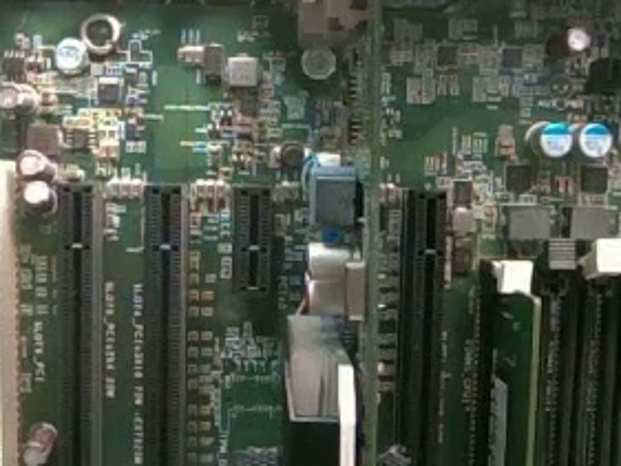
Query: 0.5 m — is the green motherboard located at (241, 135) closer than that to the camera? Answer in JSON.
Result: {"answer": true}
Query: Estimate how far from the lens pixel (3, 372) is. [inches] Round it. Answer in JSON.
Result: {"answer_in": 8}
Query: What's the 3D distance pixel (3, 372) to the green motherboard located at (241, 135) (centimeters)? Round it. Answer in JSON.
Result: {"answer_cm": 8}
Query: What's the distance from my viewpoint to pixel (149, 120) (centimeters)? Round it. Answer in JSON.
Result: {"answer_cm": 21}
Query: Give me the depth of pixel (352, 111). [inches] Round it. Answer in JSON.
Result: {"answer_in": 8}
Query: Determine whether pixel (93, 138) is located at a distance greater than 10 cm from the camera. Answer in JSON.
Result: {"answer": true}
